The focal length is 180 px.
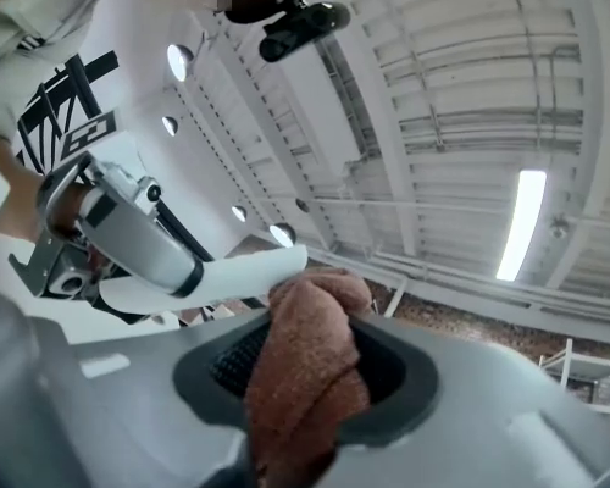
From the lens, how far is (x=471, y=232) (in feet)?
5.815

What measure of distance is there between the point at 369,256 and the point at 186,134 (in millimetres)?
5834

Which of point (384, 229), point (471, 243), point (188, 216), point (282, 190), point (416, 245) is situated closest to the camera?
point (471, 243)

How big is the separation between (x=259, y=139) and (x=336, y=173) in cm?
209.0

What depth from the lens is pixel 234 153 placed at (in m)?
4.106

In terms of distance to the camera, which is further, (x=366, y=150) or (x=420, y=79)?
(x=366, y=150)

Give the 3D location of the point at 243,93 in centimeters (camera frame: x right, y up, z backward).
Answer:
(-96.0, 226.1, -218.2)

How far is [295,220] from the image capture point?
15.583ft

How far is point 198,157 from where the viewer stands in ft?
15.524

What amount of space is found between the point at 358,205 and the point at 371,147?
0.821 metres

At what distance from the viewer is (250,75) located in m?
2.087

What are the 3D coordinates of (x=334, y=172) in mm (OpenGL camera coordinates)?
(377, 893, -2178)

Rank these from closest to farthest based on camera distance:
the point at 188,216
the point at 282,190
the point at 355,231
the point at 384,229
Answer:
the point at 384,229 → the point at 355,231 → the point at 282,190 → the point at 188,216

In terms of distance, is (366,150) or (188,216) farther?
(188,216)

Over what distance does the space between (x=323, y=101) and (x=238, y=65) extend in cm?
181.1

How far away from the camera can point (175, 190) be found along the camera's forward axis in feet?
14.899

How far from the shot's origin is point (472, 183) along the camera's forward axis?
4.593 feet

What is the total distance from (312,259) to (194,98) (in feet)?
15.589

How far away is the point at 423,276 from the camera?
7.675 ft

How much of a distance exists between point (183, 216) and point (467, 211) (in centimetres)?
636.6

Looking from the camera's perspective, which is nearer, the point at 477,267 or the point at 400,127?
the point at 400,127

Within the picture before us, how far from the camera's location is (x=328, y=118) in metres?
1.679

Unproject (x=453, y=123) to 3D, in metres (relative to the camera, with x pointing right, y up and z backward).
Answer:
(1.330, 1.033, -1.153)
